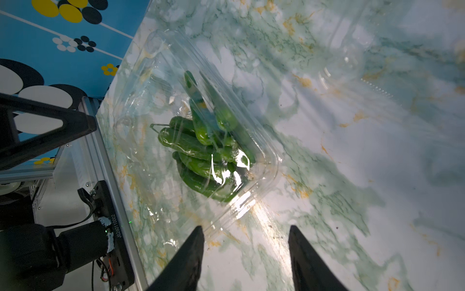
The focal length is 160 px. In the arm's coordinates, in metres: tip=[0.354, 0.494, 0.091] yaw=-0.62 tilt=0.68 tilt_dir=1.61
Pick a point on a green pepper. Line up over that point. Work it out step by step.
Green pepper: at (180, 123)
Where the gripper would land: (274, 201)
Offset right in the picture ≈ -0.109 m
Offset up in the picture ≈ 0.077 m
Picture right, in the arm's axes = (cos(yaw), sin(yaw)) = (cos(-0.62), sin(-0.62)) = (0.814, -0.581)
Picture up, in the arm's axes = (-sin(yaw), cos(yaw)) = (0.581, 0.814)
Move = offset right * picture right + offset up * picture up = -0.109 * (0.814, -0.581) + 0.077 * (0.581, 0.814) = (-0.044, 0.126) m
Target = tip + move = (0.354, 0.494) + (-0.044, 0.126) = (0.310, 0.620) m
Distance to move = sqrt((-0.044)^2 + 0.126^2) = 0.133 m
Lined up before moving (within 0.02 m)? 0.133 >= 0.02, so no
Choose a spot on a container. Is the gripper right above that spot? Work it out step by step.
Container: at (204, 160)
Where the gripper would land: (274, 201)
Offset right in the picture ≈ -0.073 m
Offset up in the picture ≈ 0.037 m
Picture right, in the arm's axes = (cos(yaw), sin(yaw)) = (cos(-0.62), sin(-0.62)) = (0.814, -0.581)
Picture up, in the arm's axes = (-sin(yaw), cos(yaw)) = (0.581, 0.814)
Move = offset right * picture right + offset up * picture up = -0.073 * (0.814, -0.581) + 0.037 * (0.581, 0.814) = (-0.038, 0.073) m
Target = tip + move = (0.354, 0.494) + (-0.038, 0.073) = (0.316, 0.567) m
Distance to move = sqrt((-0.038)^2 + 0.073^2) = 0.082 m
Lined up (within 0.02 m)? 0.082 >= 0.02, so no
